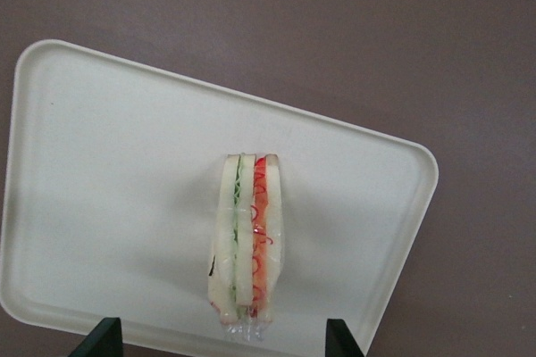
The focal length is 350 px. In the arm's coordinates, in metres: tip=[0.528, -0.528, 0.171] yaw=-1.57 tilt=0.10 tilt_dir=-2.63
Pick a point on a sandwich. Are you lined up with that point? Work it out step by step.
Sandwich: pixel (247, 253)
Going straight down, the gripper lands at: (229, 250)
Offset right in the picture ≈ 0.013 m
Offset up in the picture ≈ -0.001 m
Picture right, in the arm's axes = (cos(yaw), sin(yaw)) = (cos(-1.57), sin(-1.57)) = (0.001, -1.000)
Picture up, in the arm's axes = (-sin(yaw), cos(yaw)) = (1.000, 0.001)
Move = offset right × picture right + offset up × picture up = 0.013 × (0.001, -1.000) + (-0.001) × (1.000, 0.001) = (-0.001, -0.013) m
Target = tip + move = (0.528, -0.528) + (-0.001, -0.013) = (0.527, -0.541) m
Length of the move = √((-0.001)² + (-0.013)²) = 0.013 m
Lined up (within 0.02 m)? 0.013 < 0.02, so yes
